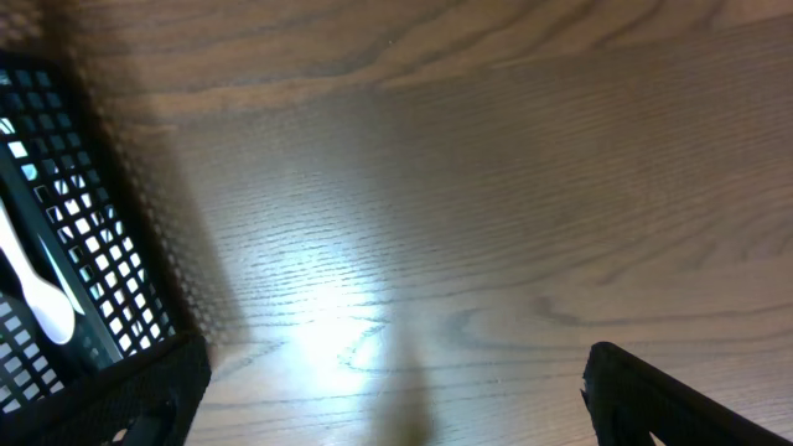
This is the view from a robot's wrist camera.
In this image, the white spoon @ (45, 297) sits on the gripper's left.
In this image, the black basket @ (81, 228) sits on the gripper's left.
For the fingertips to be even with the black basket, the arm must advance 14 centimeters.
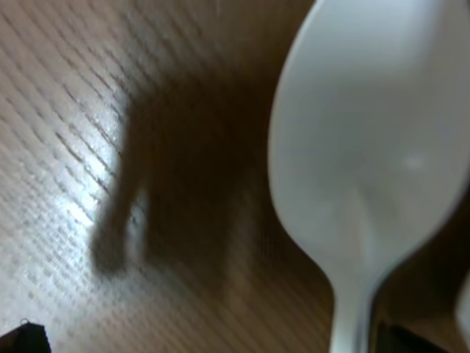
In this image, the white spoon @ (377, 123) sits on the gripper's right.
